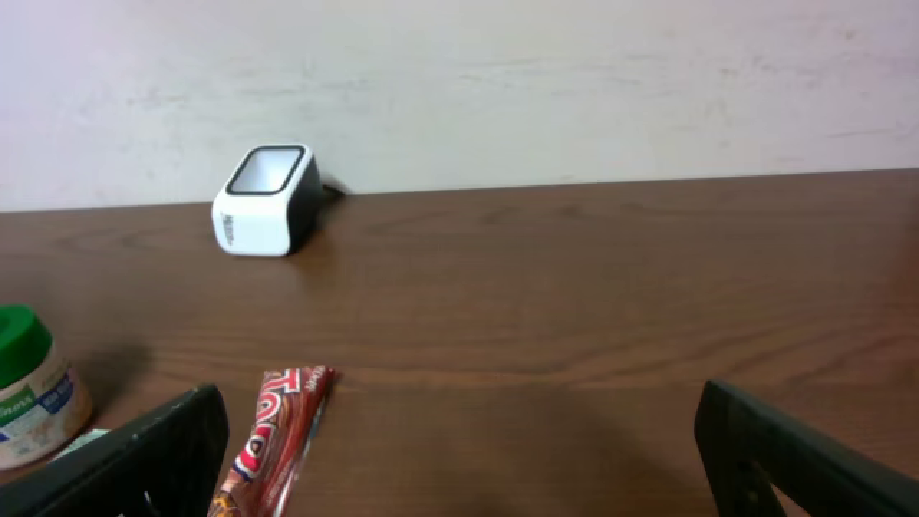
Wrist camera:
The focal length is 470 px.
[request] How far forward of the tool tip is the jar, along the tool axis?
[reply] approx. 5.8 inches
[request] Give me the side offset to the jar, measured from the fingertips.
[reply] left by 10.0 inches
